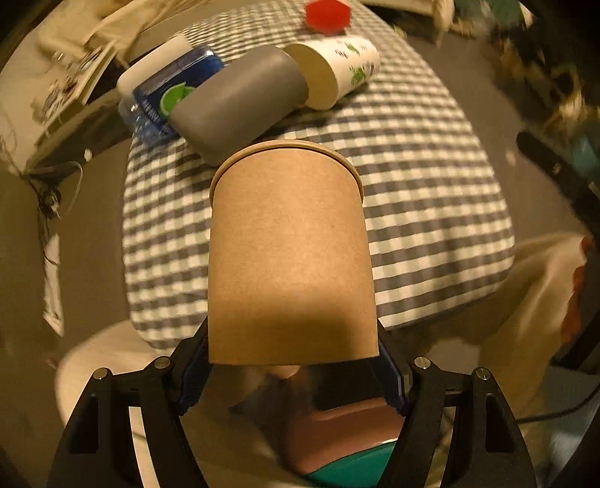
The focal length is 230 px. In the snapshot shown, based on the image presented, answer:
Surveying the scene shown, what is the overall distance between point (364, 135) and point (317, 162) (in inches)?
5.02

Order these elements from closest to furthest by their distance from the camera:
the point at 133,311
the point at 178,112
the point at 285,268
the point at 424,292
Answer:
the point at 285,268
the point at 178,112
the point at 424,292
the point at 133,311

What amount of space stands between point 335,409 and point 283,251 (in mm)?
302

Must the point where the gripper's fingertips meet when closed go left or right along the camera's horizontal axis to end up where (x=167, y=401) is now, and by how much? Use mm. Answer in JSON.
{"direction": "left", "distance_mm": 38}

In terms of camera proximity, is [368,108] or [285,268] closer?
[285,268]

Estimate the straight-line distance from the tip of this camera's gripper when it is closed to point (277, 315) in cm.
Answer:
6.2

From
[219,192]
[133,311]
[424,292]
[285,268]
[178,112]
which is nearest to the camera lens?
[285,268]

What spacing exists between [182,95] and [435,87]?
0.281 m

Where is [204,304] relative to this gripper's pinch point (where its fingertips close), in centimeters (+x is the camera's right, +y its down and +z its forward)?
(-7.0, 0.4, 4.5)

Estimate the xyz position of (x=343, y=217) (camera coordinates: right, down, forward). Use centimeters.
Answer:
(2.0, -1.6, 8.8)

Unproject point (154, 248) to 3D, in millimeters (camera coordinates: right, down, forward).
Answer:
(-127, -8, 187)

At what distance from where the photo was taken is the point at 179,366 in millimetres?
72

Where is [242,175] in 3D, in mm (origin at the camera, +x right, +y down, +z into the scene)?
(-20, -34, 90)

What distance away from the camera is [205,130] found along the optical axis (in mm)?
134

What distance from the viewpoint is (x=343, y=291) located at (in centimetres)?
7.8

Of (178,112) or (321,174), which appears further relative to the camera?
(178,112)

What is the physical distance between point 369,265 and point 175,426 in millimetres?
92

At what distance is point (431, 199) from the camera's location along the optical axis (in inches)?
6.58

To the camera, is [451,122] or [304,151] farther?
[451,122]

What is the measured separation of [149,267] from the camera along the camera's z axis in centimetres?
18.5

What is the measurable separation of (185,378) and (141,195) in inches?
8.05

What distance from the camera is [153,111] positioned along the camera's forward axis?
0.153 m

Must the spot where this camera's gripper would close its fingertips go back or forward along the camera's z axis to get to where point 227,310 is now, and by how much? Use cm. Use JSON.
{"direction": "back", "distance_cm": 5.3}

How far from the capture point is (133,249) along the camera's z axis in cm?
19.0

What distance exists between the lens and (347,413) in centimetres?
25.8

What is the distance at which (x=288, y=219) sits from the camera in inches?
3.13

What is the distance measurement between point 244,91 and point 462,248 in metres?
0.214
